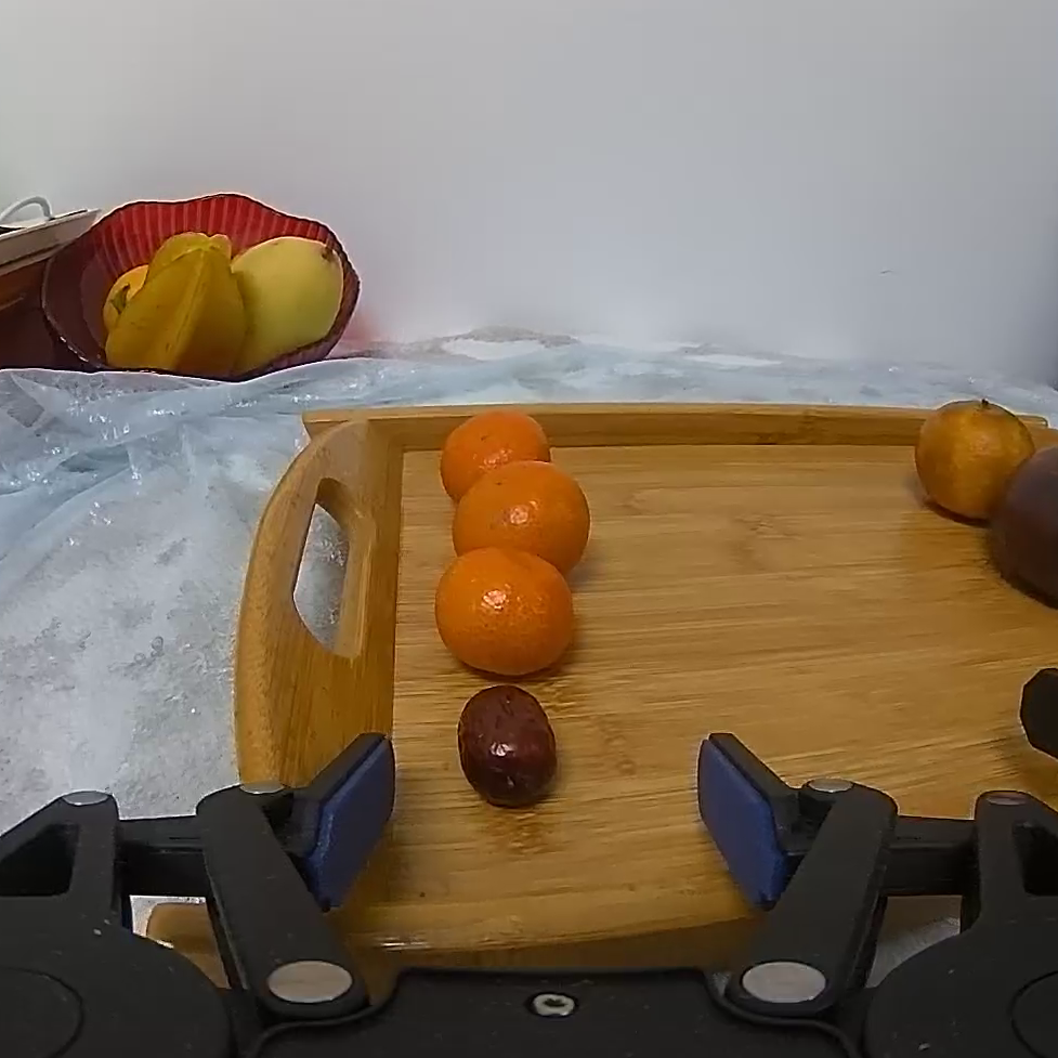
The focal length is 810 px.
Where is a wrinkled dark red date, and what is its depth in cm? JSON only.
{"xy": [504, 745], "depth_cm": 17.0}
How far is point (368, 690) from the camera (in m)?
0.200
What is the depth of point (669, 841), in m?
0.168
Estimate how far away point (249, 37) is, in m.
0.526
